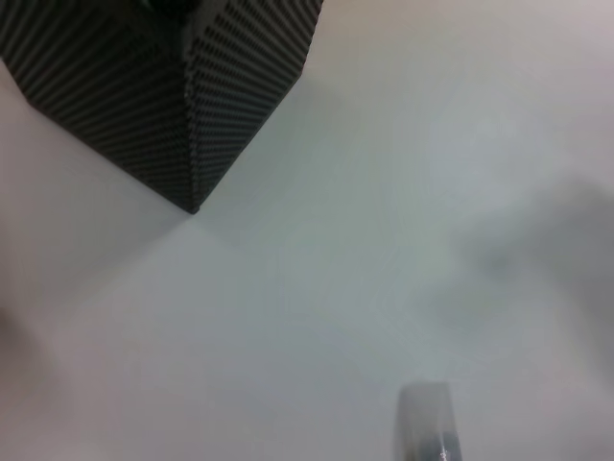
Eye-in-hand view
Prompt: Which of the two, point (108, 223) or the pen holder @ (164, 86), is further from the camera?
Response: Point (108, 223).

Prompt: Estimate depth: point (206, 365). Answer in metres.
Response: 0.189 m.

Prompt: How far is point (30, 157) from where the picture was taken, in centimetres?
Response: 19.9 cm.

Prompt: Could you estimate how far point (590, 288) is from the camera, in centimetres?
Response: 21.4 cm.

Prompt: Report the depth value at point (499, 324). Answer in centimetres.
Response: 20.6 cm.

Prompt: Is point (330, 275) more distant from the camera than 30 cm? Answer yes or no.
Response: No.

